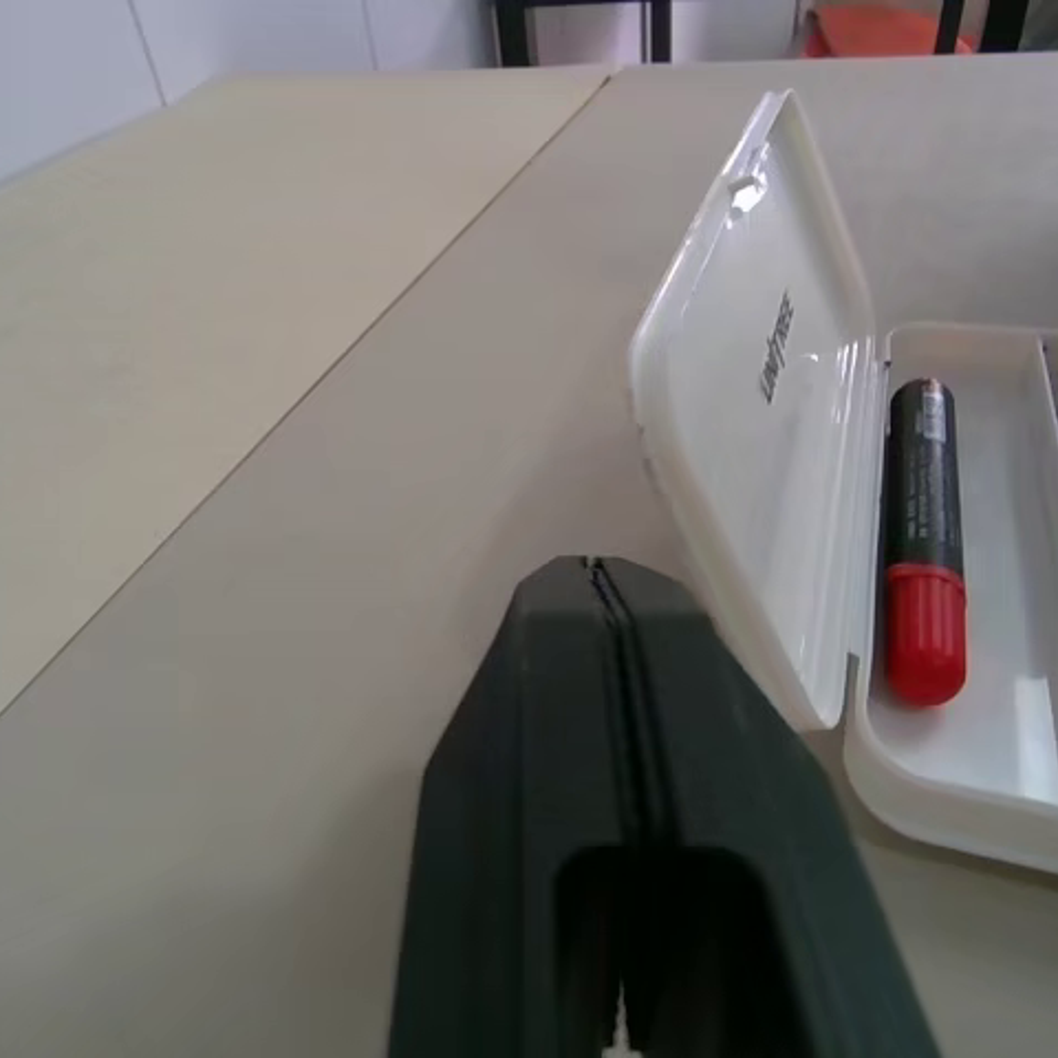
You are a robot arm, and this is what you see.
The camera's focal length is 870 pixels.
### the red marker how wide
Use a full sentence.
Side to side, the width of the red marker is about 1.8 cm.

